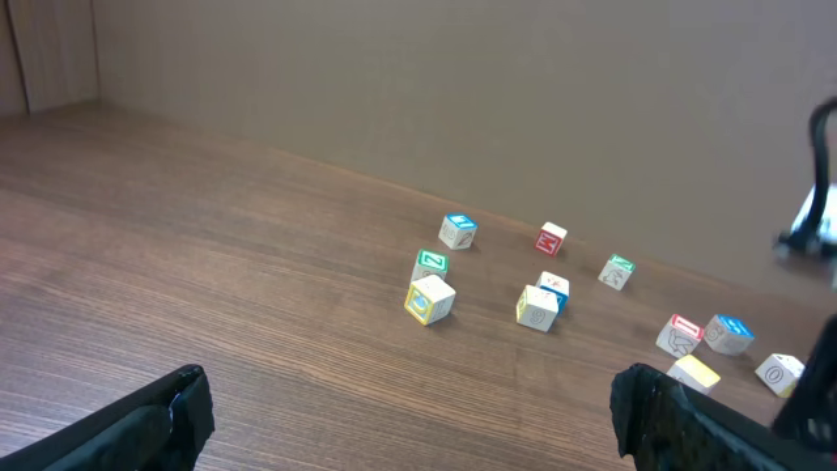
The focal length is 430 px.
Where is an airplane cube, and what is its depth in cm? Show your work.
Pixel: (678, 339)
Edge pixels: (670, 352), (689, 322)
Span in pixels = sqrt((689 - 670)^2 + (352 - 322)^2) = 36 px
True span: about 3.6 cm
Depth = focal length * true span / span in pixels = 430 * 3.6 / 36 = 43.0 cm
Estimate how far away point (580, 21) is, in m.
0.51
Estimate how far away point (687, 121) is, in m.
0.54
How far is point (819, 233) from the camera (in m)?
0.24
